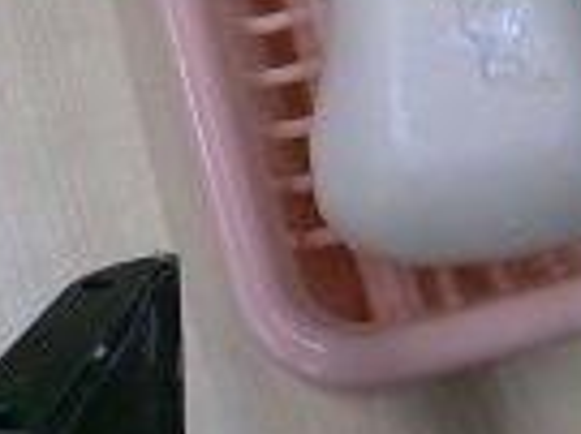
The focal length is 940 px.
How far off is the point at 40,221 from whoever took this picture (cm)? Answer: 18.1
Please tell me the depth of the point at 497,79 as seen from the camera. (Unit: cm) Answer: 12.9
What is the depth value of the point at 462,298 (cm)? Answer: 14.8
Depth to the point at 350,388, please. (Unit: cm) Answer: 14.1
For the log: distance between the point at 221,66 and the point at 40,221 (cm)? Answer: 5.4
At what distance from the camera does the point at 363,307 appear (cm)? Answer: 15.0
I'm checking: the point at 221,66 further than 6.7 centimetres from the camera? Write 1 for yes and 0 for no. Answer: 1
